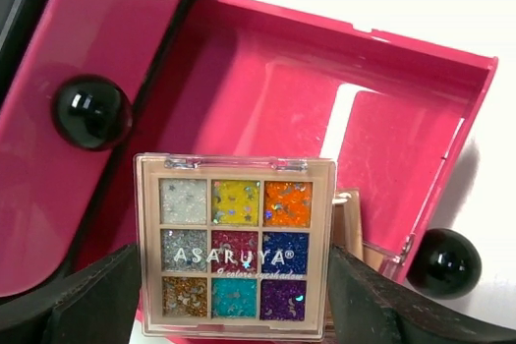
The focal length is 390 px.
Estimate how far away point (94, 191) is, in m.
0.192
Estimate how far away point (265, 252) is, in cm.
14.0
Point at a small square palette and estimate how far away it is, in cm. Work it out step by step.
Position in the image: (234, 229)
Edges: (139, 245), (328, 250)
Size in the image = √((328 − 139)² + (250 − 245)²) = 189 px
Physical size ≈ 6.8 cm
Depth = focal length × physical size ÷ size in the image = 390 × 6.8 ÷ 189 = 14.0 cm
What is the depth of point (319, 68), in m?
0.206
